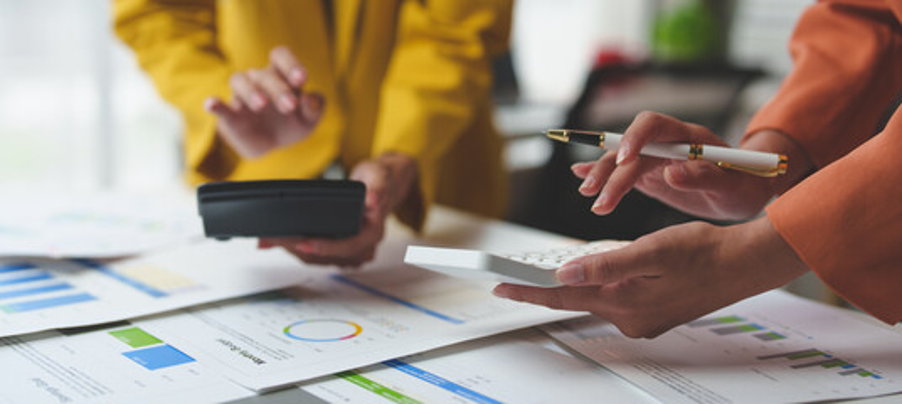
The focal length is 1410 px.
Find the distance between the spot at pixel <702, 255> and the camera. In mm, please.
825 mm
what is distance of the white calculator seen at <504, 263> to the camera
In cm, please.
81.1 cm
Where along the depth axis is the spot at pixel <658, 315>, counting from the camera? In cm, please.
85.2 cm
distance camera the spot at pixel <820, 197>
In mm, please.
820 mm
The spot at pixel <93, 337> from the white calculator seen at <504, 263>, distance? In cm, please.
27.6 cm
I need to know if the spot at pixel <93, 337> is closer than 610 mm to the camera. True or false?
false
